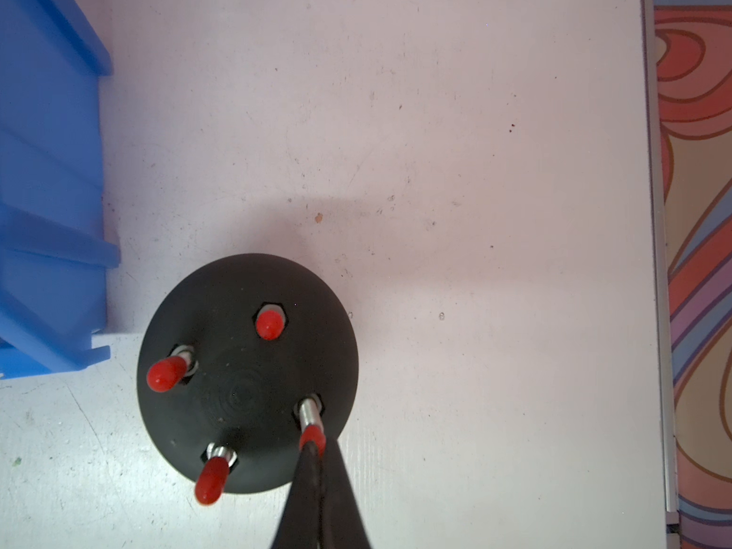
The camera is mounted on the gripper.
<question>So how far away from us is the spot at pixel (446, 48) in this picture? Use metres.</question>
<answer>Approximately 0.297 m.</answer>
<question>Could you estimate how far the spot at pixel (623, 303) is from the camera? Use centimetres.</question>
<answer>Roughly 32.7 cm.</answer>
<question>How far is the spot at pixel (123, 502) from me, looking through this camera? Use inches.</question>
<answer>Maybe 8.0 in.</answer>
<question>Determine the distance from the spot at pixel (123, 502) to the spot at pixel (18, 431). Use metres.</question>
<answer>Best guess: 0.086 m.</answer>
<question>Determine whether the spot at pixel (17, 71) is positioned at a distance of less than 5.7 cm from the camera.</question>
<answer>No</answer>
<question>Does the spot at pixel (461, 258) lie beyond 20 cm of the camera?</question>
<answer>Yes</answer>
